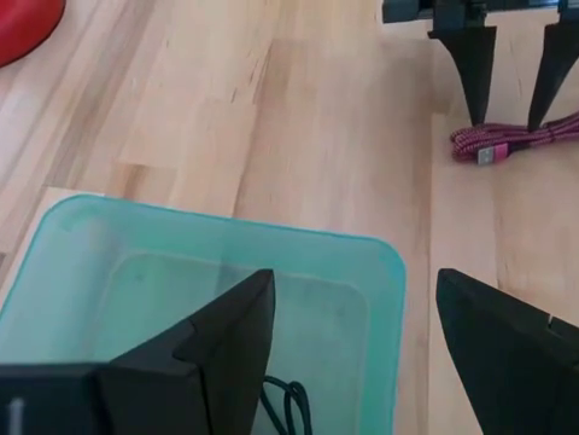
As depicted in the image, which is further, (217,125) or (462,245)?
(217,125)

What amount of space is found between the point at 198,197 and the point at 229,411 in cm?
22.6

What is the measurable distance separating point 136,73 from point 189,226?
17.7 centimetres

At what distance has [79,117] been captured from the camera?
0.32 meters

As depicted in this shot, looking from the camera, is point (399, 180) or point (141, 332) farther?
point (399, 180)

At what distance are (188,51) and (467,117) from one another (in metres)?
0.24

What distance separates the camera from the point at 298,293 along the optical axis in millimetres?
255

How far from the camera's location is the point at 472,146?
0.930ft

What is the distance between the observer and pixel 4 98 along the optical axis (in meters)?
0.33

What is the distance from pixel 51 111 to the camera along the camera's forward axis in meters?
0.32

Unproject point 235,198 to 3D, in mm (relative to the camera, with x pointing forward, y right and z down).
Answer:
(284, -37, -13)

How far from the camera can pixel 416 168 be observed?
0.946 ft

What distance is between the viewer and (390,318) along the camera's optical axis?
0.25 meters

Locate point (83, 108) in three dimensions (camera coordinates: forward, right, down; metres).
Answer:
(0.319, -0.160, -0.085)

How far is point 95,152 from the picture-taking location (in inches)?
11.91

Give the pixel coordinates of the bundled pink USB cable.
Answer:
(550,127)

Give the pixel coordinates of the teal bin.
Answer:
[194, 260]

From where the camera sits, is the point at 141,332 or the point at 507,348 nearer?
the point at 507,348

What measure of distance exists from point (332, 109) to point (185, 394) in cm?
28.5
